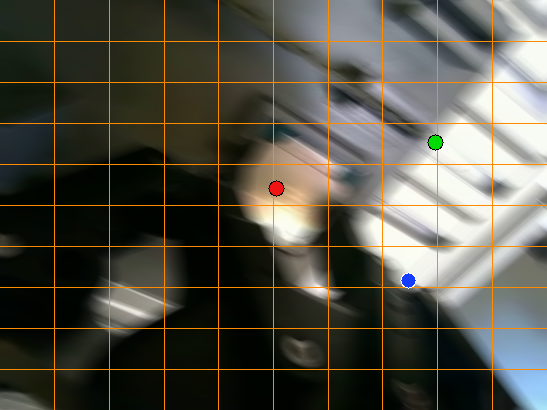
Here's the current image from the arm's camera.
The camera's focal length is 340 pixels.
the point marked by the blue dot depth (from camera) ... 20.4 cm
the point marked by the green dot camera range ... 16.1 cm
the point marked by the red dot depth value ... 15.0 cm
